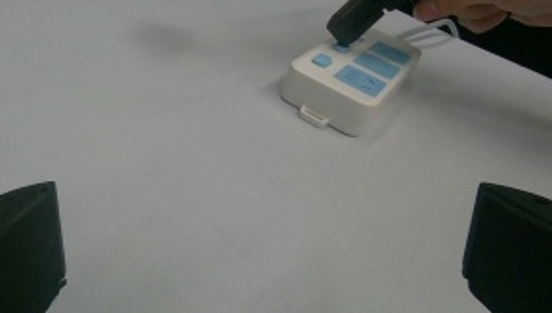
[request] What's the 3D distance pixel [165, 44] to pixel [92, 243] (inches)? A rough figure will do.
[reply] roughly 8 in
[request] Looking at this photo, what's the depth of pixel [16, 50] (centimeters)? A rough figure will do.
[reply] roughly 27 cm
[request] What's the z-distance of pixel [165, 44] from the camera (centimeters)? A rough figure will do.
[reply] roughly 34 cm
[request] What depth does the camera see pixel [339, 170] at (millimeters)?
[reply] roughly 274 mm
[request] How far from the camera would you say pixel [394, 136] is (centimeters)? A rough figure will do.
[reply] roughly 33 cm
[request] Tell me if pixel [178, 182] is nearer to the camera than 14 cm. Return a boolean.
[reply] false
